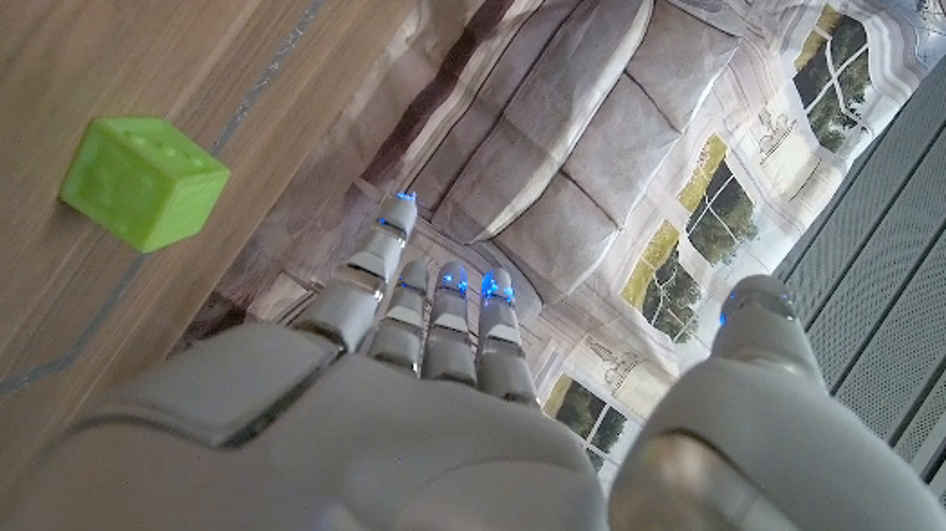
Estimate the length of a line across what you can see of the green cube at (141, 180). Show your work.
Actual size ≈ 7.3 cm
Edges: (109, 230), (176, 130)
Size in the image = √((176 - 109)² + (230 - 130)²) = 120 px
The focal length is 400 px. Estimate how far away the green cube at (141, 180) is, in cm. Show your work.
Depth = focal length × actual size / size in the image = 400 × 7.3 / 120 = 24.3 cm
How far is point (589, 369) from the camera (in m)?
0.78
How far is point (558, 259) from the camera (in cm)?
65.6
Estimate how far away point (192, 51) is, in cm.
26.3
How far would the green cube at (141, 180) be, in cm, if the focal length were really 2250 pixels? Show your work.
Depth = focal length × actual size / size in the image = 2250 × 7.3 / 120 = 136.9 cm
